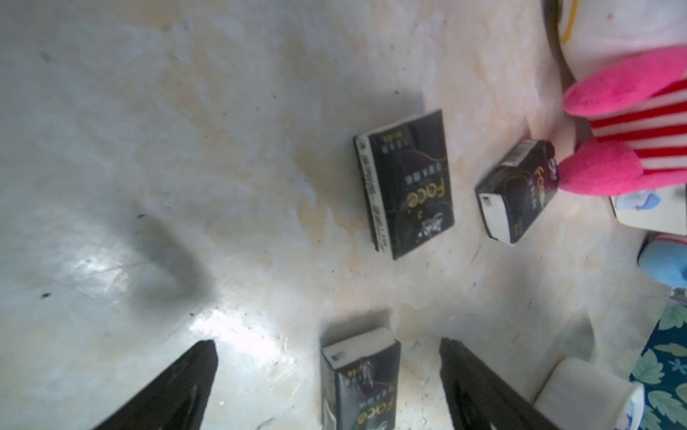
**is the box located at x=402, y=151 thinner than 20 mm across
True or false?**
false

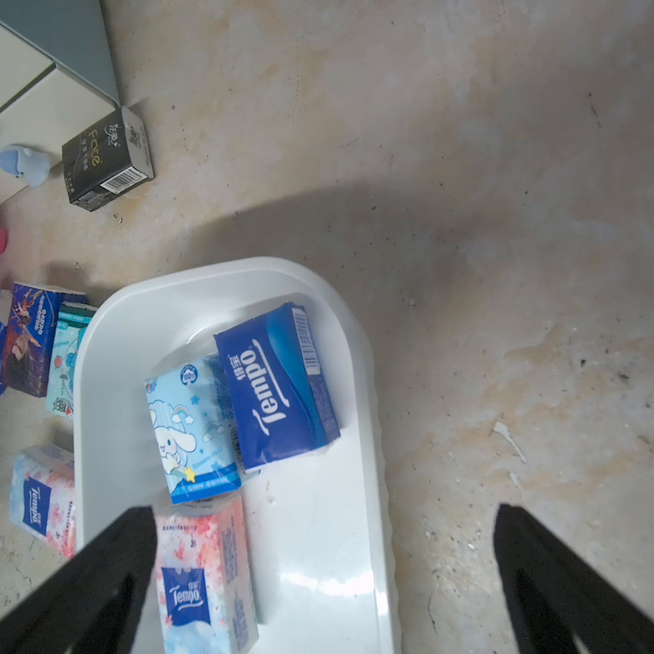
**is the dark blue plastic-wrapped tissue packet located at x=266, y=350 thinner than 31 mm across
True or false?**
false

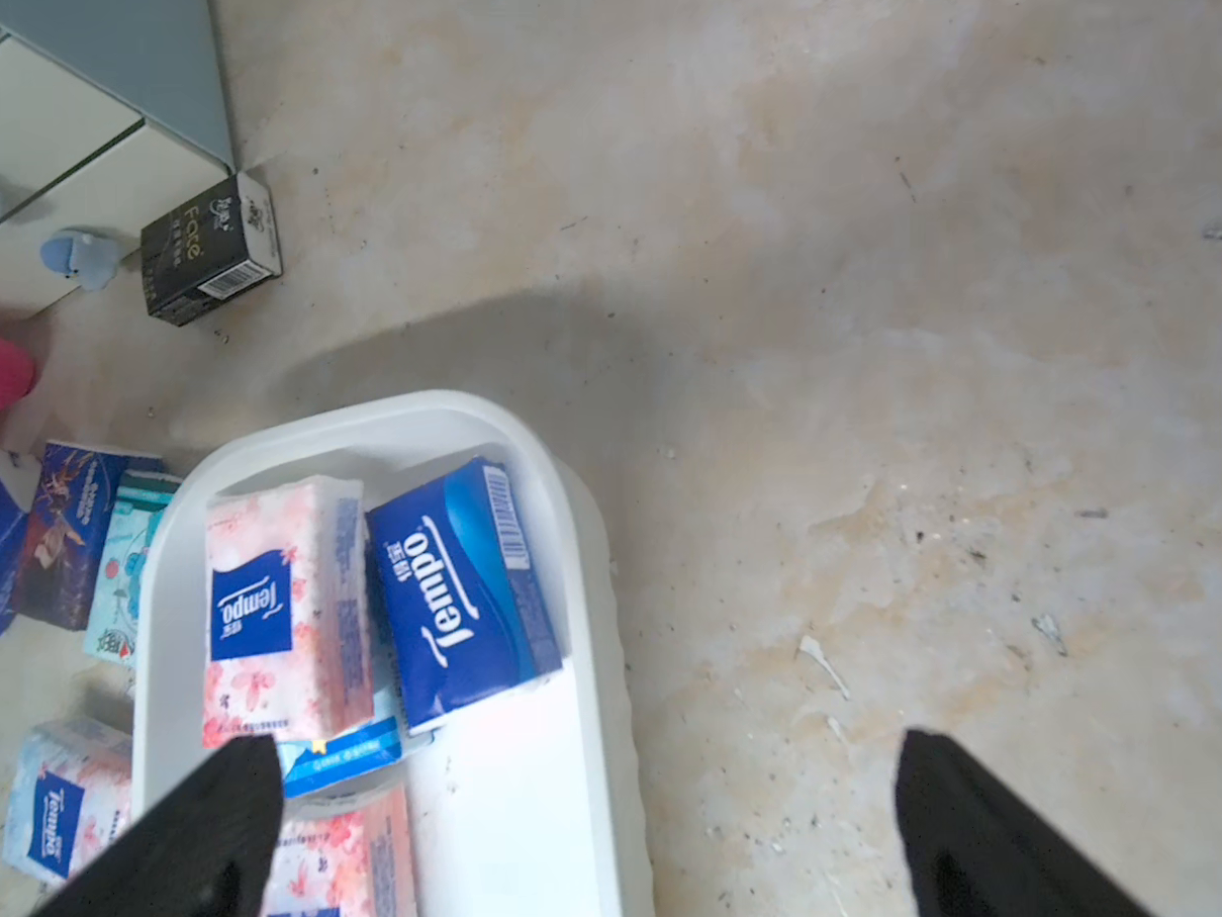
**is the storage box located at x=210, y=252 thinner than 100 mm across
True or false?**
true

